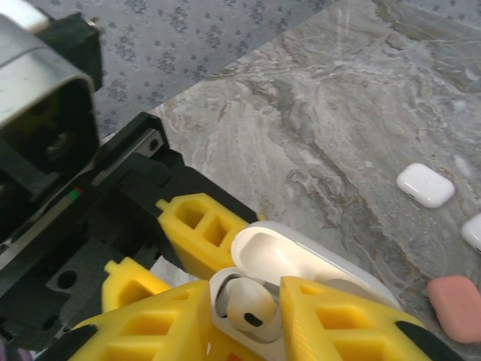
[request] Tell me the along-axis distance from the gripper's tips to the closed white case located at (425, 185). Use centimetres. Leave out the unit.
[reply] 24.8
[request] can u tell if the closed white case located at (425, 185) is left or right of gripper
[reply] right
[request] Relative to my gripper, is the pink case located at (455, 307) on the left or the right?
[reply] right
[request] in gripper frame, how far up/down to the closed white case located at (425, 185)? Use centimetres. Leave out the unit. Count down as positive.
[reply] 8.4
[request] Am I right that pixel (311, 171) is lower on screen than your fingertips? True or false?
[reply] false
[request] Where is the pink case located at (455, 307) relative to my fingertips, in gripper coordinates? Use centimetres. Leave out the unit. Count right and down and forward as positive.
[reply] (20.6, 15.9, 13.2)
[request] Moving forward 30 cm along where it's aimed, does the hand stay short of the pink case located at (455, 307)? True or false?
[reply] false
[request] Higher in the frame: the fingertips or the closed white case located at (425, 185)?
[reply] the closed white case located at (425, 185)
